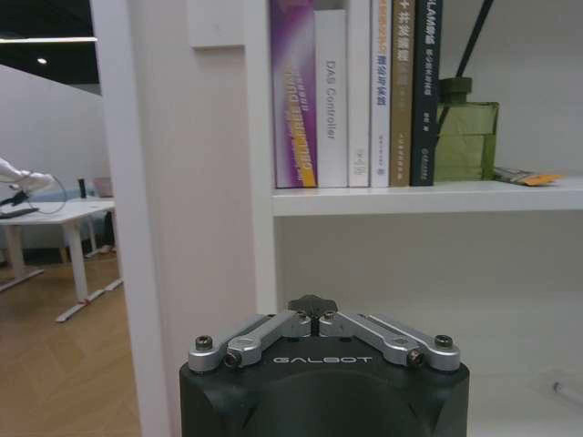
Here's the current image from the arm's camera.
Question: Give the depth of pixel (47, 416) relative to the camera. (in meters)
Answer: Estimated at 1.608 m.

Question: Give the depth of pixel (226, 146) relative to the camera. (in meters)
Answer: Estimated at 0.547 m.

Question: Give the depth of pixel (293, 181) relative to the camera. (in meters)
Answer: Estimated at 0.371 m.

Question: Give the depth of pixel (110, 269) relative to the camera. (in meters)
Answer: Estimated at 3.512 m.

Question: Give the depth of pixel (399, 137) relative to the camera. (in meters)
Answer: Estimated at 0.354 m.

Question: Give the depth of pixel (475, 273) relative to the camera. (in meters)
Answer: Estimated at 0.581 m.

